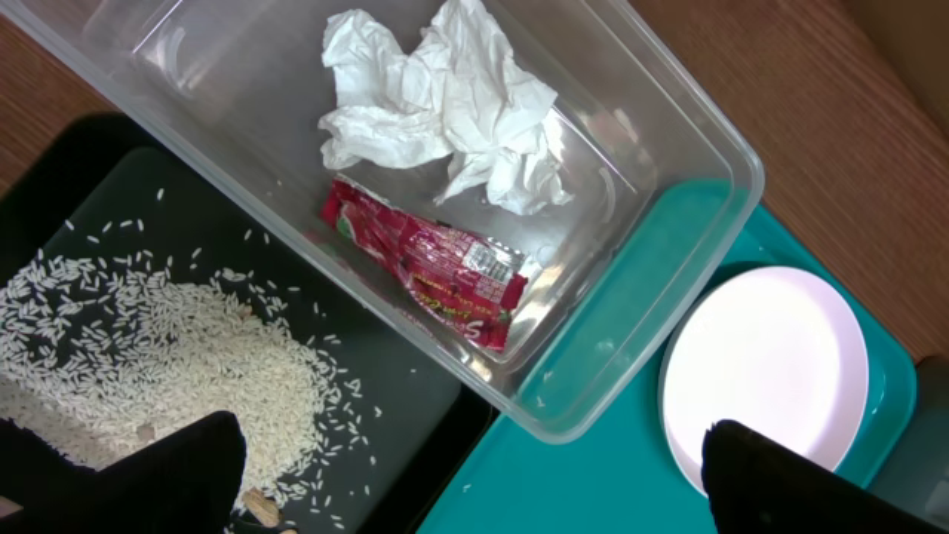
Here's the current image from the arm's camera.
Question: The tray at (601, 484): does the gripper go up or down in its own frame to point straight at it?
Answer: down

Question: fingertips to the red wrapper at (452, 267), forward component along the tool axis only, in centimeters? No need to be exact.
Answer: 20 centimeters

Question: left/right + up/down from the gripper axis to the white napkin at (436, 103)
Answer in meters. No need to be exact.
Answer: 0.02 meters to the left and 0.04 meters up

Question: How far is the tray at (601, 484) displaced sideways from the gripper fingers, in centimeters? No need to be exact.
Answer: 9 centimeters to the right

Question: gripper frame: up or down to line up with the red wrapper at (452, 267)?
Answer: down

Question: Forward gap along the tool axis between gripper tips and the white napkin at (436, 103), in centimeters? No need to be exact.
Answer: 20 centimeters

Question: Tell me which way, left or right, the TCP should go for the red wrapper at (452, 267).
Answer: left

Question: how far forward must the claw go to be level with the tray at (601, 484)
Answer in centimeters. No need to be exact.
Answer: 18 centimeters

